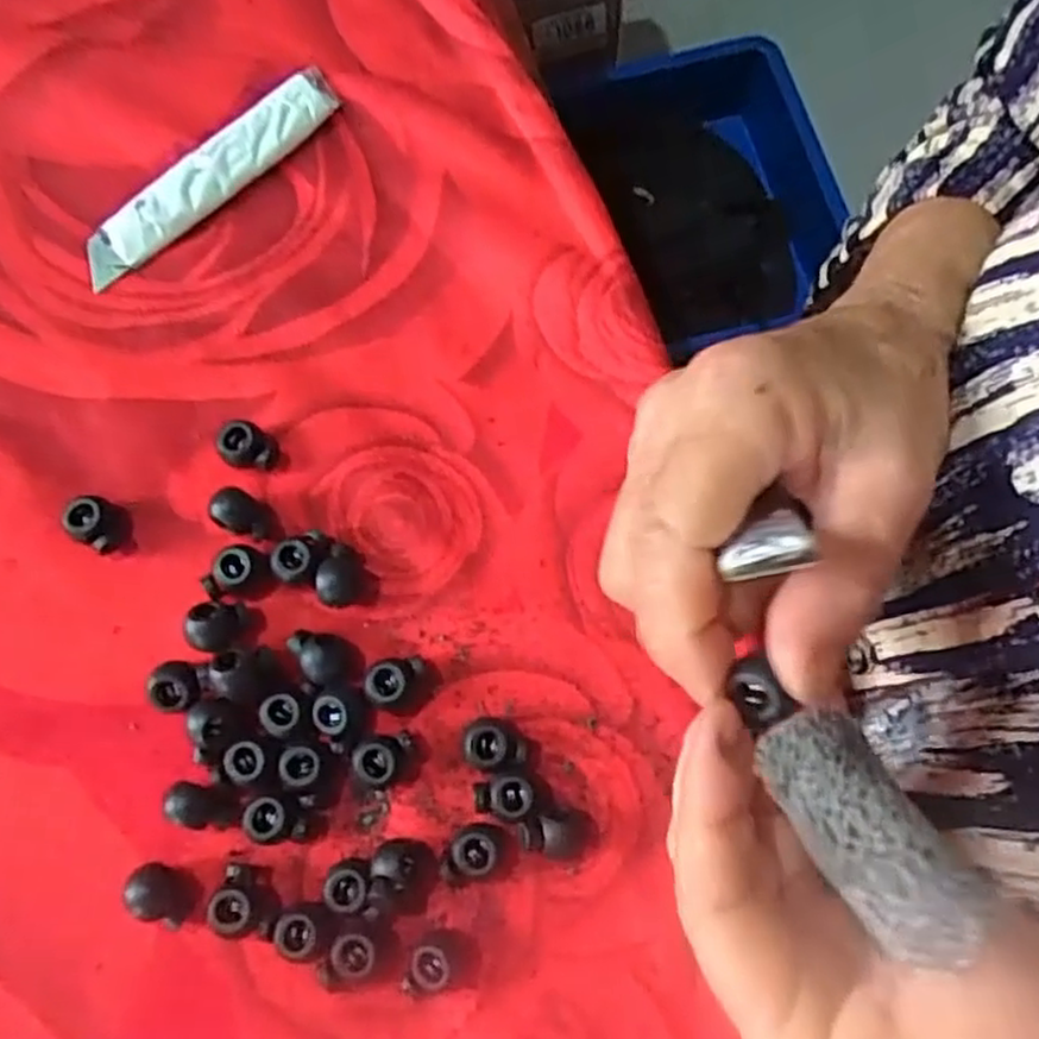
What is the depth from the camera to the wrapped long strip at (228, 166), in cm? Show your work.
Edge pixels: (89, 269), (330, 84)
Real size across the line of sight ≈ 10.8 cm
Size in the image = sqrt((330 - 89)^2 + (269 - 84)^2) = 304 px
Focal length ≈ 840 px
Distance from the camera = focal length * real size / size in the image = 840 * 10.8 / 304 = 29.8 cm
